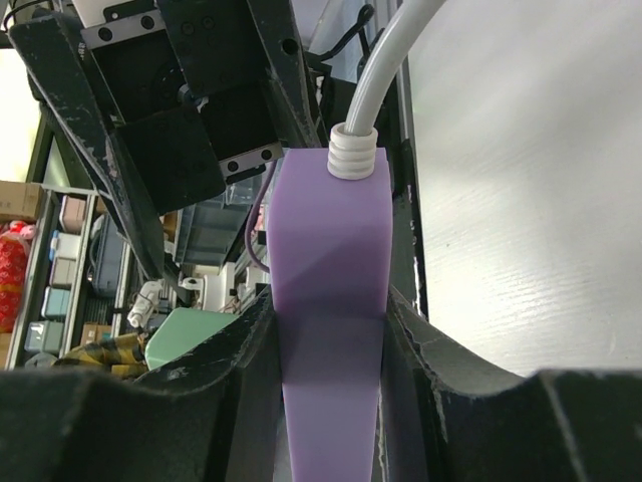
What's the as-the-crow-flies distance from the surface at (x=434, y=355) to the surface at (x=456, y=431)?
about 3.3 cm
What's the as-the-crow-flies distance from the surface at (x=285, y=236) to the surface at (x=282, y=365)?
about 4.2 cm
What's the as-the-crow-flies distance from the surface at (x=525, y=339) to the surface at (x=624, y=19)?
about 17.9 cm
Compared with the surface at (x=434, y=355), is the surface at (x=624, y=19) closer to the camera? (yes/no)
no
